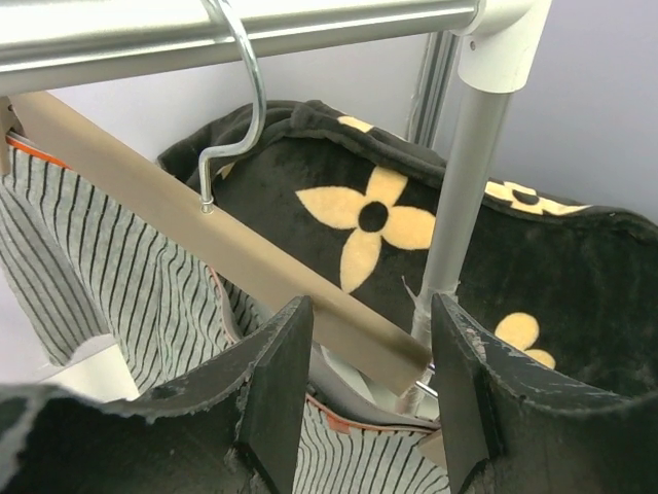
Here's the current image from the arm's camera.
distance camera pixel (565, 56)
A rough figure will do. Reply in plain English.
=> About 522 mm.
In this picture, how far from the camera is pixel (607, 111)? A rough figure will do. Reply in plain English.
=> Somewhere near 508 mm.
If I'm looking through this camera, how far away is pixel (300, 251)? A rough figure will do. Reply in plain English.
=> Estimated at 503 mm.
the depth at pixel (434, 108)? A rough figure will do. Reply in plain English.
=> It's roughly 715 mm from the lens.
